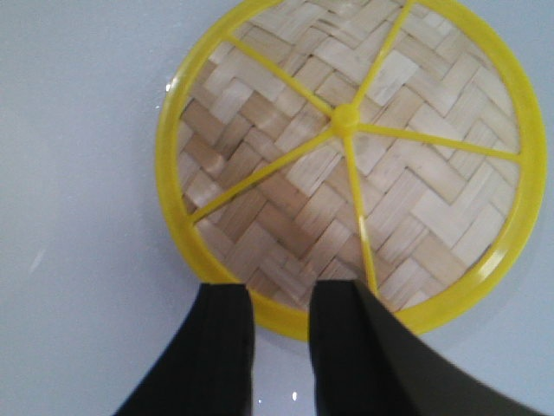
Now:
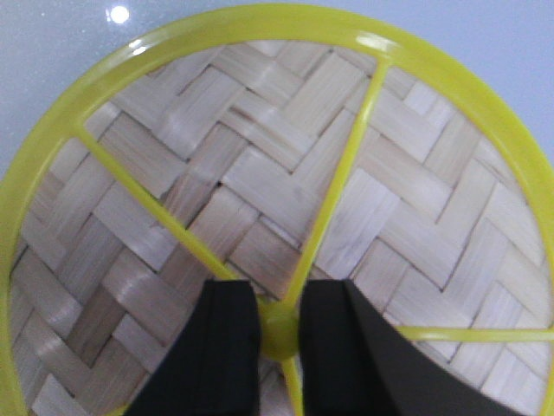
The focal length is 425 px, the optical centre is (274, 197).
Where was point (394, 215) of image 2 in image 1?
[415, 75]
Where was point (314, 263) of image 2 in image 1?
[366, 94]
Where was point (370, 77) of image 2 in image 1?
[401, 7]
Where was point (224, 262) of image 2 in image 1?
[313, 94]
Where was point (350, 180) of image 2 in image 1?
[388, 55]
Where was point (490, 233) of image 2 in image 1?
[476, 92]
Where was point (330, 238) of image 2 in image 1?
[375, 83]
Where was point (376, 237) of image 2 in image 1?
[403, 85]
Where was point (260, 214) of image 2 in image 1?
[334, 70]
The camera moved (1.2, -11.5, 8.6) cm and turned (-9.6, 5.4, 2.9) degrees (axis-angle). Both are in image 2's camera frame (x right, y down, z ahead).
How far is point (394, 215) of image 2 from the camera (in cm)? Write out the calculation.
Same point in image 1: (415, 75)
Lens distortion: small
With the camera's turn undone = (415, 75) rotated by (9.6, -5.4, -2.9) degrees = (371, -9)
Disparity in y = -9 - 215 = -224 px
Pixels from centre = -9 - 197 = -206 px
Depth = (focal length * move down - pixels from centre * move ahead) / disparity = (425 * (-11.5) - (-206) * 8.6) / (-224) = (-4887.5 - (-1771.6)) / (-224) = -3115.9 / (-224) = 13.9 cm
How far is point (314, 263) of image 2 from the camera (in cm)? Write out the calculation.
Same point in image 1: (366, 94)
Lens distortion: small
With the camera's turn undone = (366, 94) rotated by (9.6, -5.4, -2.9) degrees = (321, 13)
Disparity in y = 13 - 263 = -250 px
Pixels from centre = 13 - 197 = -184 px
Depth = (focal length * move down - pixels from centre * move ahead) / disparity = (425 * (-11.5) - (-184) * 8.6) / (-250) = (-4887.5 - (-1582.4)) / (-250) = -3305.1 / (-250) = 13.2 cm
